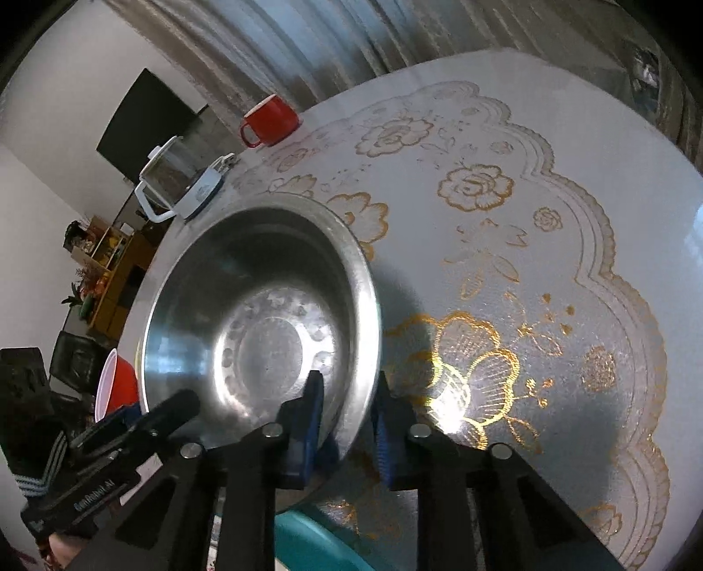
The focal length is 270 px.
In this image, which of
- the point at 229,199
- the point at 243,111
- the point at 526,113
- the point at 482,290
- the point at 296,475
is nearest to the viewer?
the point at 296,475

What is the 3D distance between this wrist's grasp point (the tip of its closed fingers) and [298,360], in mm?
43

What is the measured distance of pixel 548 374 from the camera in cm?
9.4

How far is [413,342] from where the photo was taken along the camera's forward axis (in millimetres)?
138

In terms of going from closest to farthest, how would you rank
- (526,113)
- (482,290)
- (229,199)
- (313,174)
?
(482,290)
(526,113)
(313,174)
(229,199)

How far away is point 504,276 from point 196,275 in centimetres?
20.0

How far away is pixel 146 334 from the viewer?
15.5cm

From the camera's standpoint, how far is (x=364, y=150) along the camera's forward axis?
26.2 cm

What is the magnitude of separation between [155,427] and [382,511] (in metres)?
0.131

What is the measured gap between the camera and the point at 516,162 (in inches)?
6.09

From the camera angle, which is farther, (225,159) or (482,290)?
(225,159)

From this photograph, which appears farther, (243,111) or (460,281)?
(243,111)

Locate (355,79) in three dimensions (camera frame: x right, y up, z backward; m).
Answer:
(0.057, 1.285, -1.126)

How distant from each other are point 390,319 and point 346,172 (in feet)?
0.587

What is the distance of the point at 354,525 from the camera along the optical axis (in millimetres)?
103

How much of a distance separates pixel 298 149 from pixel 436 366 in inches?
14.96

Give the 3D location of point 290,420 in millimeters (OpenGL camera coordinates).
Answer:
(-19, -39, -85)

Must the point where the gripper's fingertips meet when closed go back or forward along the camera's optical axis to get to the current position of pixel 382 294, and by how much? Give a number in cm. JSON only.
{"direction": "forward", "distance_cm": 3.4}

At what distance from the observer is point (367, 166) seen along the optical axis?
24.1 centimetres

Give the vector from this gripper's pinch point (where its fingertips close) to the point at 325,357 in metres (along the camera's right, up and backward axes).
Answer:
(-0.013, 0.008, -0.021)

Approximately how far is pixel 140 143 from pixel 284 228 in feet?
7.751

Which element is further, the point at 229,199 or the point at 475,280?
the point at 229,199

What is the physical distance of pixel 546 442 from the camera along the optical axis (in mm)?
81

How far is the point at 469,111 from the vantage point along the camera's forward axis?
0.695ft

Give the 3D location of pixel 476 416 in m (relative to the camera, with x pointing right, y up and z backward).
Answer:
(0.059, -0.050, -0.104)

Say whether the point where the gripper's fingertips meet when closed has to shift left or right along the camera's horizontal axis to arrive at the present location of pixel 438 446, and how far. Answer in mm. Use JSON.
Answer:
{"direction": "right", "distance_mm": 26}

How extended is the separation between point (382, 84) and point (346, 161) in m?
0.282
